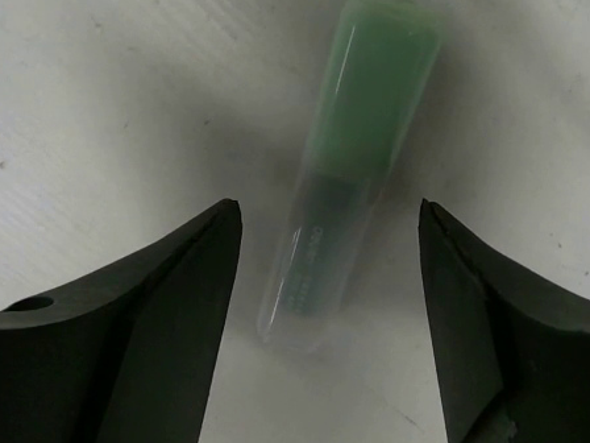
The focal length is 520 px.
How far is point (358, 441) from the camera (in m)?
0.212
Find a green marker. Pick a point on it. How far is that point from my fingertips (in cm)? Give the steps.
Where the fingertips would meet: pixel (328, 213), depth ≈ 14.9 cm
Green marker: pixel (386, 42), depth ≈ 11.8 cm
Forward = object depth - fingertip depth = 11.8 - 14.9 = -3.1 cm
Right of the fingertips ≈ 1.4 cm
Down from the fingertips ≈ -4.2 cm
Distance = sqrt(forward^2 + right^2 + down^2) = sqrt((-3.1)^2 + 1.4^2 + (-4.2)^2) = 5.4 cm
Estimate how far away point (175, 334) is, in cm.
9.5
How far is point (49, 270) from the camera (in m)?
0.183
